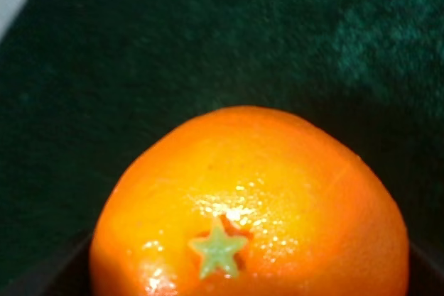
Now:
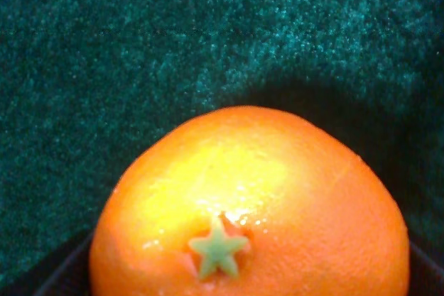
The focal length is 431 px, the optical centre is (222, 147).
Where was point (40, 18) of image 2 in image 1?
hidden
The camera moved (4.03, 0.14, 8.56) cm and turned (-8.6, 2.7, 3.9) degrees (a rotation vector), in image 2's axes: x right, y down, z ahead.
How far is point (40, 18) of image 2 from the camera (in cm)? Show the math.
In image 1: hidden, so can't triangulate
Depth by eye ≈ 16.1 cm
